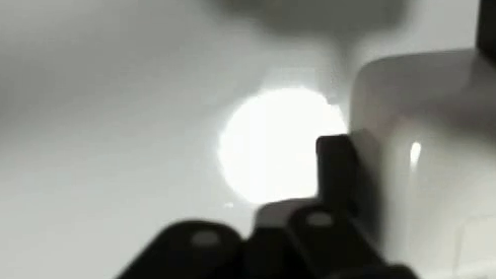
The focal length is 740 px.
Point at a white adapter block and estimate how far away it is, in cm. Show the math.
Location: (464, 130)
Edges: (452, 276), (473, 50)
Span in pixels = sqrt((473 - 452)**2 + (276 - 50)**2) = 227 px
True span ~ 4.9 cm
Depth = focal length * true span / span in pixels = 740 * 4.9 / 227 = 16.0 cm
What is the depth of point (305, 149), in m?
0.225
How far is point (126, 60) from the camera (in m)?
0.199
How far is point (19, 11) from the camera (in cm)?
18.7
